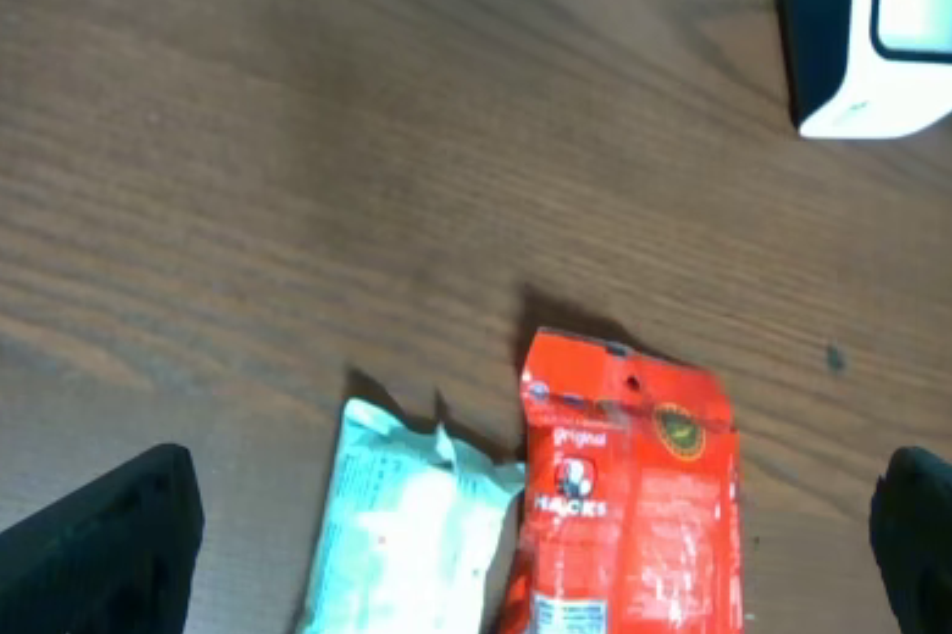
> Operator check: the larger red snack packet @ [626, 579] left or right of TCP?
Right.
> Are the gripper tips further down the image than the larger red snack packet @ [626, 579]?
No.
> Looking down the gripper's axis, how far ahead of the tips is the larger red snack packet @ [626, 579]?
160 millimeters.
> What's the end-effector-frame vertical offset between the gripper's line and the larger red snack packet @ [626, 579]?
Down by 214 millimeters.
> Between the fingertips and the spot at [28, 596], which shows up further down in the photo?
The spot at [28, 596].
